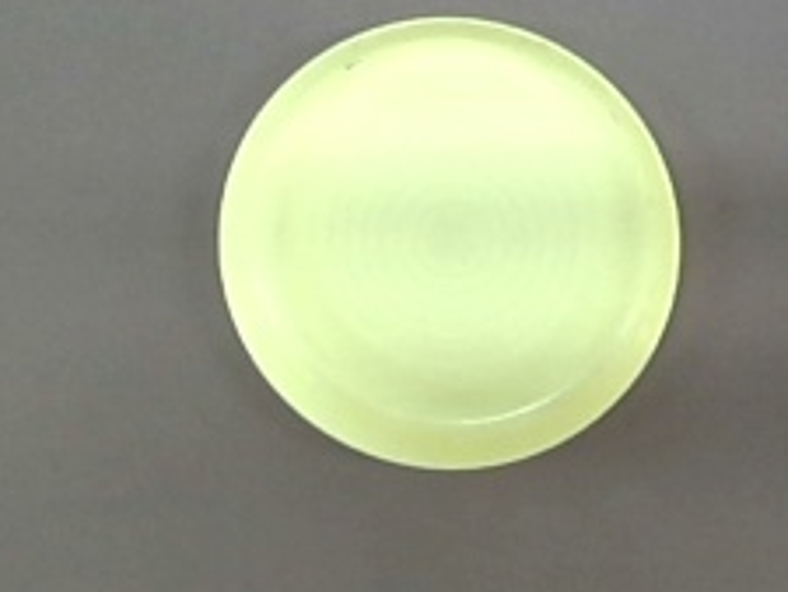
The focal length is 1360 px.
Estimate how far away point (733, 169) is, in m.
0.560
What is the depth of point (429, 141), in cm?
55.3
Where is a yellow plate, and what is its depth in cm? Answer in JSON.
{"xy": [450, 208], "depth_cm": 55.7}
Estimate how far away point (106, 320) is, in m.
0.568
